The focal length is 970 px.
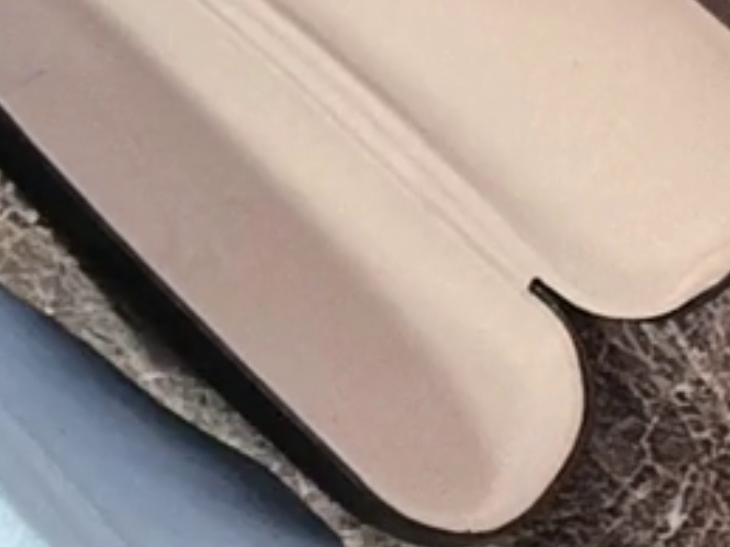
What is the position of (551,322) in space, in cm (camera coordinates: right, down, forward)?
(3.4, 0.9, 17.5)

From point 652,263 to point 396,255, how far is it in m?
0.050

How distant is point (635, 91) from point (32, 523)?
0.110 m

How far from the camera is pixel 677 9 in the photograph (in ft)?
0.453

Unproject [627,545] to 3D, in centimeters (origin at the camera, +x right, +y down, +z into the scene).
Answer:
(5.2, 5.2, 17.9)

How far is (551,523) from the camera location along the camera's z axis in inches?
7.12

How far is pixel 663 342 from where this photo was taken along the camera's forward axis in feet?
0.601

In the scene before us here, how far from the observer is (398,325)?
183 millimetres

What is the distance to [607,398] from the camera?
18.3 centimetres

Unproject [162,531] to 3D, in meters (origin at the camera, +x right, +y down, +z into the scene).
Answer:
(-0.025, 0.032, 0.116)

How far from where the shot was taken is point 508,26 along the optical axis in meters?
0.158

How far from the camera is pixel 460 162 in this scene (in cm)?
17.8

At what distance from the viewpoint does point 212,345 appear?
0.453 ft

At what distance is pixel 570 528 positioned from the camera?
181 millimetres
